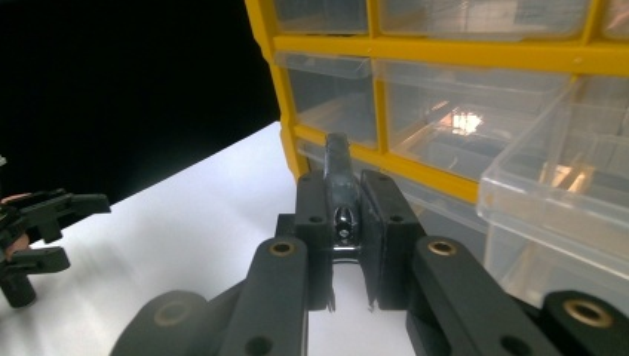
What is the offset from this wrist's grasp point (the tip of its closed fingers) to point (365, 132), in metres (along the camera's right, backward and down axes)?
(0.036, -0.168, -0.046)

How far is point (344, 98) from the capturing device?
0.280 meters

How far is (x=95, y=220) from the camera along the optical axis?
500 mm

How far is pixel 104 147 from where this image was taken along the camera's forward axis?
3.312 feet

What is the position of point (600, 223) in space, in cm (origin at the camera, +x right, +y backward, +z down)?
(8.2, -9.2, 1.3)

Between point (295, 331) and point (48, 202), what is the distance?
0.434 metres

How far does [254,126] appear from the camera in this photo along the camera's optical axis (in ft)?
4.499

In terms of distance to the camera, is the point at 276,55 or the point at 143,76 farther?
the point at 143,76

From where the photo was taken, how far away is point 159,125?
1102mm

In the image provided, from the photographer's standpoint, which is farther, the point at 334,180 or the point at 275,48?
the point at 275,48

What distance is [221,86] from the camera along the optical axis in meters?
1.219

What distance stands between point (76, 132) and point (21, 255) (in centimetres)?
82.5

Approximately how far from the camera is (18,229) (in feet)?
1.095

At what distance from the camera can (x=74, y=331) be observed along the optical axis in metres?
0.333

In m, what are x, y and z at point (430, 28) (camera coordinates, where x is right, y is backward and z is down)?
(0.071, -0.195, -0.090)

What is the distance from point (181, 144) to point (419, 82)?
3.656ft

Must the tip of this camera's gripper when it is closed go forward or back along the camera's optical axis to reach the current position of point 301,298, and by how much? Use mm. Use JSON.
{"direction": "back", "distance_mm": 56}

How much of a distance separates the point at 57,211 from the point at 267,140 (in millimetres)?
344

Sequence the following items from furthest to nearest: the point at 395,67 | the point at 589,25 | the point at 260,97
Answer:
the point at 260,97 > the point at 395,67 > the point at 589,25

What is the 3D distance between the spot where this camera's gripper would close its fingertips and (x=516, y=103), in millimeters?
127

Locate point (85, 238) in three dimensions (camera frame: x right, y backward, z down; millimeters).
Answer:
(-333, -466, 88)

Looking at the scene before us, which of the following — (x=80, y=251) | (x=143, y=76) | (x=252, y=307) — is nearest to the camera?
(x=252, y=307)

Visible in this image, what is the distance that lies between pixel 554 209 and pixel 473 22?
4.85 inches

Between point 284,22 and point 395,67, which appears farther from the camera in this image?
point 284,22

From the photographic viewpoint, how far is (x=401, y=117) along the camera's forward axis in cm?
24.7

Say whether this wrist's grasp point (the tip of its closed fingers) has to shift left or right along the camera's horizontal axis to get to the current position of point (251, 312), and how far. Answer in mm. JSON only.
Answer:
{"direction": "left", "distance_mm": 19}

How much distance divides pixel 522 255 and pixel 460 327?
0.103m
